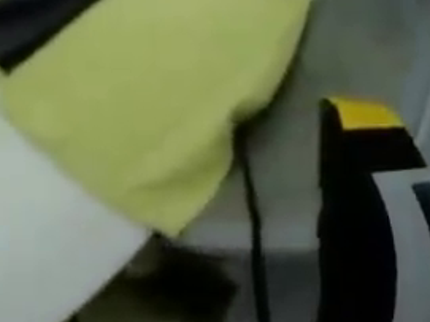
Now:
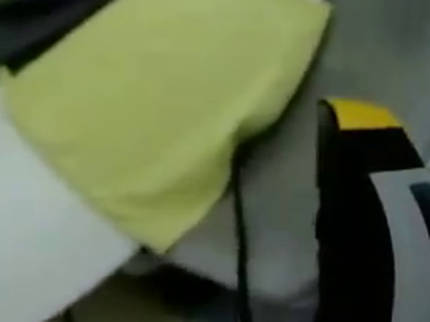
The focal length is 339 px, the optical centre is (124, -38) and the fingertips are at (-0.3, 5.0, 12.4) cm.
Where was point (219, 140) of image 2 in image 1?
[215, 126]
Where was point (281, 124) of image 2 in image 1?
[272, 108]
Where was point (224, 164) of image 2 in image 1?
[225, 146]
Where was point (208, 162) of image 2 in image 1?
[208, 147]
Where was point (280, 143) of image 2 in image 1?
[273, 127]
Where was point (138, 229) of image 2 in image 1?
[148, 215]
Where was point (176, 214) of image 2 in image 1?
[185, 197]
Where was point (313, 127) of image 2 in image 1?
[314, 123]
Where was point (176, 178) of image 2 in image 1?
[177, 164]
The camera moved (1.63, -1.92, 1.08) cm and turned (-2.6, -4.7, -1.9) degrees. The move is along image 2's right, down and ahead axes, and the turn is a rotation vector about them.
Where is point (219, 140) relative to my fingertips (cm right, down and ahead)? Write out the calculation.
In image 1: (215, 126)
Lens distortion: too large to triangulate
Depth ≈ 26.5 cm
Right of the camera ≈ 8.5 cm
Down from the camera ≈ 16.0 cm
From the fingertips = (right, down, depth) - fingertips = (8.5, 16.0, 26.5) - (-0.3, 5.0, 12.4) = (8.8, 11.0, 14.1) cm
Between the fingers? no
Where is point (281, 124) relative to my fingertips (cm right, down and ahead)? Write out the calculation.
In image 1: (272, 108)
Lens distortion: too large to triangulate
Depth ≈ 27.7 cm
Right of the camera ≈ 15.3 cm
Down from the camera ≈ 15.8 cm
From the fingertips = (right, down, depth) - fingertips = (15.3, 15.8, 27.7) - (-0.3, 5.0, 12.4) = (15.6, 10.8, 15.3) cm
Between the fingers? no
